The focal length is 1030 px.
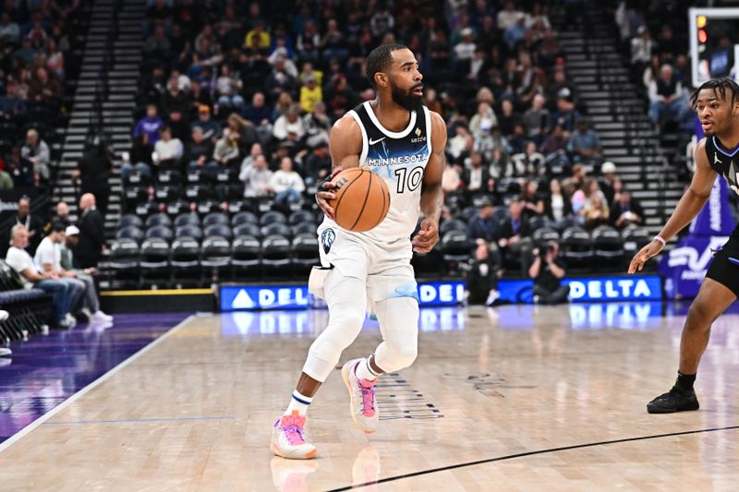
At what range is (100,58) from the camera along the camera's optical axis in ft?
79.4

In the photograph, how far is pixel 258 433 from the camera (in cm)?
591

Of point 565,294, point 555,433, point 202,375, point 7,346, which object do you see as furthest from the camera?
point 565,294

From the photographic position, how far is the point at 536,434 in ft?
18.7

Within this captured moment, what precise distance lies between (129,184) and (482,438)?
14124 millimetres

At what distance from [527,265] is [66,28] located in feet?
41.9

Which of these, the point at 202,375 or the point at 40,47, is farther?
the point at 40,47

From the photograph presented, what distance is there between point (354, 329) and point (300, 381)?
393mm

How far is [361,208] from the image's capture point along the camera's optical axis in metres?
5.07

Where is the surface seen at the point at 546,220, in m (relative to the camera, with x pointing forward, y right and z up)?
(18.09, 3.10, 0.45)

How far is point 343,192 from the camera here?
5.07 metres

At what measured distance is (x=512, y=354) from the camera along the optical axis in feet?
32.6

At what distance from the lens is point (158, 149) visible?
1922 cm

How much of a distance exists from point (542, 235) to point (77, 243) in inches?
303

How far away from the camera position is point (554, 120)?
68.1 feet

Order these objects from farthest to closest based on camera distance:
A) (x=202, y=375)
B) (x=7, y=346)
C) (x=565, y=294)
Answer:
(x=565, y=294) > (x=7, y=346) > (x=202, y=375)

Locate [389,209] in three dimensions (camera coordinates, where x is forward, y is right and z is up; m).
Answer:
(5.37, 0.10, 0.19)

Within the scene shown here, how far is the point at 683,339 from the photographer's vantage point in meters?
6.48

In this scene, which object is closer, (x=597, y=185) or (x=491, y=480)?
(x=491, y=480)

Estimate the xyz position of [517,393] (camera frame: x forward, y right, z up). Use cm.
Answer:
(733, 105, -105)

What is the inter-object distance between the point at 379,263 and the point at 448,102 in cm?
1554

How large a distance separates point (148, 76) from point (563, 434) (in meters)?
17.5
